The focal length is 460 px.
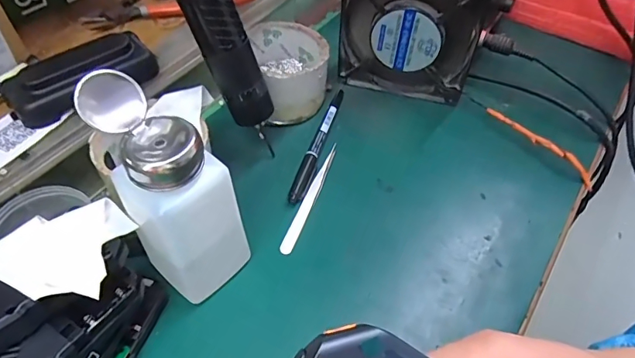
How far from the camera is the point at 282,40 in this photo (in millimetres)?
441

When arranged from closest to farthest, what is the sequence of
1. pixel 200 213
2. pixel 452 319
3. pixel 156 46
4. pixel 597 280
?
pixel 200 213, pixel 452 319, pixel 156 46, pixel 597 280

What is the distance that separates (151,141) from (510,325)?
25.3cm

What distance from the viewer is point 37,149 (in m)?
0.319

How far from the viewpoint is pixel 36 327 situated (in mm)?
237

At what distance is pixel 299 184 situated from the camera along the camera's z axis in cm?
36.9

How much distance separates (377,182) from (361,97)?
0.104m

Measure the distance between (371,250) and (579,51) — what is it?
358mm

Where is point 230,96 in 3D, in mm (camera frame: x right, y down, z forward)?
(-65, -61, 340)

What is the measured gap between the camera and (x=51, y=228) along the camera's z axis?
26.1 cm

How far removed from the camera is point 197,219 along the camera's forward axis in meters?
0.252

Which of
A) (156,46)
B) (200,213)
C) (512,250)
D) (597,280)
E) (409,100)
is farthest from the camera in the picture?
(597,280)

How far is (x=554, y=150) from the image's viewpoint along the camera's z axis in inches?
15.50

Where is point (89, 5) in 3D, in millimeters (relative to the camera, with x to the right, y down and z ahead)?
(-213, -162, 428)

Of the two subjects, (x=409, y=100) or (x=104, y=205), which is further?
(x=409, y=100)

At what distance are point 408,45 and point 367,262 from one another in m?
0.197

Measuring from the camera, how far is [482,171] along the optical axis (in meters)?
0.395

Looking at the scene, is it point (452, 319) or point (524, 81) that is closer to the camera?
point (452, 319)

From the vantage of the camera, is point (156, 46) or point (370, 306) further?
point (156, 46)

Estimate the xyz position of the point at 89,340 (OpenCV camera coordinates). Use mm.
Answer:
(-123, 87, 247)

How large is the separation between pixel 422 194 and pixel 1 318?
29.1 centimetres

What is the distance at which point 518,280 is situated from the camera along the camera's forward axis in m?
0.327

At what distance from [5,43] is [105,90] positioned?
0.175 metres
